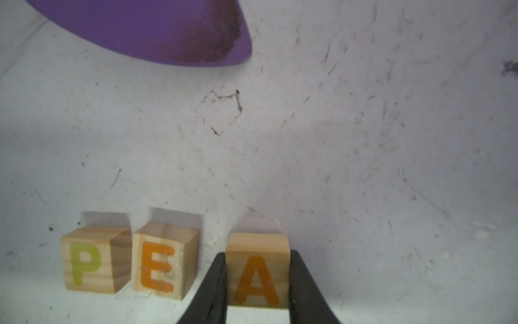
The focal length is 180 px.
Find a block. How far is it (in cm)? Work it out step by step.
Position in the image: (256, 280)
Edge pixels: (226, 269), (289, 271)
Size in pixels = √((289 - 226)² + (271 - 269)²) = 63 px
Real size ≈ 2.9 cm
Depth = focal length × real size / size in pixels = 180 × 2.9 / 63 = 8.3 cm
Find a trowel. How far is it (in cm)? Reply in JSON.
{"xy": [157, 31], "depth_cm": 8.0}
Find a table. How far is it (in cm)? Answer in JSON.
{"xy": [364, 168], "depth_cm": 9.2}
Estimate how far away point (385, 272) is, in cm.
9.5
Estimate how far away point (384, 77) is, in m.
0.09
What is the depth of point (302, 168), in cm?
9.5
